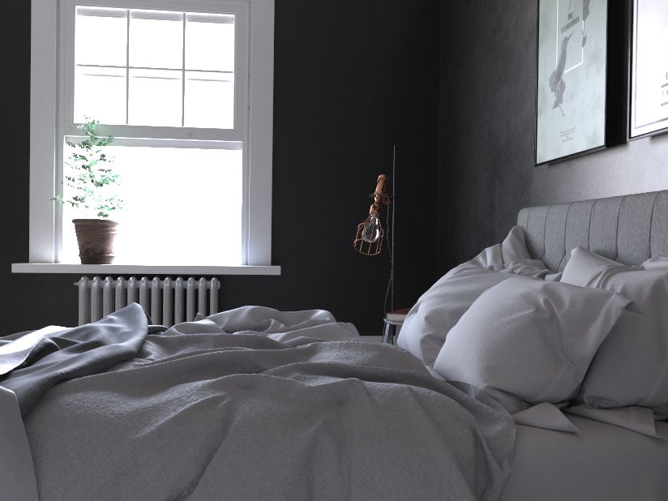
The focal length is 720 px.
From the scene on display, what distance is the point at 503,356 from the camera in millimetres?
2187

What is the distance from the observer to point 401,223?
237 inches

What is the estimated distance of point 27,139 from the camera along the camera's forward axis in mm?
5724

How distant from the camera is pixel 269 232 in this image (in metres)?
5.78

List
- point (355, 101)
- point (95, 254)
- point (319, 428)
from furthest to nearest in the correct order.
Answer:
point (355, 101), point (95, 254), point (319, 428)

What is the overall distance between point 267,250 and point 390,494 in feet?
13.5

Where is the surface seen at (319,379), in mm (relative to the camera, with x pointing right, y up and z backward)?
(-43, -400, -2226)

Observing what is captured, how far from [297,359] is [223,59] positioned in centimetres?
383

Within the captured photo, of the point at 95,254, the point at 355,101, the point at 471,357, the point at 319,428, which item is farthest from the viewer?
the point at 355,101

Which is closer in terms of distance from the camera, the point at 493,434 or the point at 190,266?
the point at 493,434

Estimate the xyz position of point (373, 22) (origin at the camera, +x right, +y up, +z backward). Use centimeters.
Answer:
(33, 190, -598)

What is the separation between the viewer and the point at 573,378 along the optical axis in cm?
213

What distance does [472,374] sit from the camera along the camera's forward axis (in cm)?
222

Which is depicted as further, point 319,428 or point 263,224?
point 263,224

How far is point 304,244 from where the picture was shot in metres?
5.95

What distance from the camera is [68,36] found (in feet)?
18.5

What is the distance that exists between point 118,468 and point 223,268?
3.87 m

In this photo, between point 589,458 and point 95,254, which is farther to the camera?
point 95,254

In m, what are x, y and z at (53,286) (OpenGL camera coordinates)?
(-2.21, -0.28, -5.76)

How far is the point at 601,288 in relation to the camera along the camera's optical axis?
2298 mm

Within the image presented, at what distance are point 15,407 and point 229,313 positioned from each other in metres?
1.45

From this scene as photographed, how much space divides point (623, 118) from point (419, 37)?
3379 millimetres

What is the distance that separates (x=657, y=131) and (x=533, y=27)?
158cm
